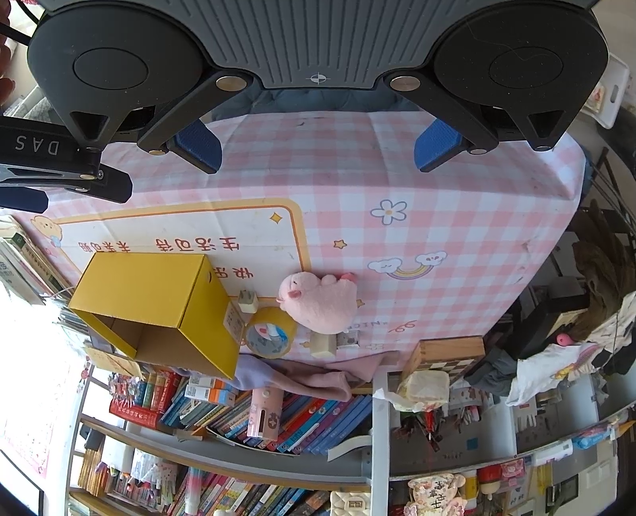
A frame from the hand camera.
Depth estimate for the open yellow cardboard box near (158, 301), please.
13.6 in
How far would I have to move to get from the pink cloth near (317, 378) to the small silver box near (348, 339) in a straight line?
7.8 in
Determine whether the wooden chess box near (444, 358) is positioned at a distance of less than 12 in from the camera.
No
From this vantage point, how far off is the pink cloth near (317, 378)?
25.9 in
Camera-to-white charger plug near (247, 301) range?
17.8 in
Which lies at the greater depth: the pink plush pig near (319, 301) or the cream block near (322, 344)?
The cream block
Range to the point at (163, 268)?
15.2 in
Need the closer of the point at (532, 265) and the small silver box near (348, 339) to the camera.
The point at (532, 265)
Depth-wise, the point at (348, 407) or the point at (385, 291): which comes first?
The point at (385, 291)
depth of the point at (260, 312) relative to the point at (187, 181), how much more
6.6 in
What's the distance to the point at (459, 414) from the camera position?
30.0 in
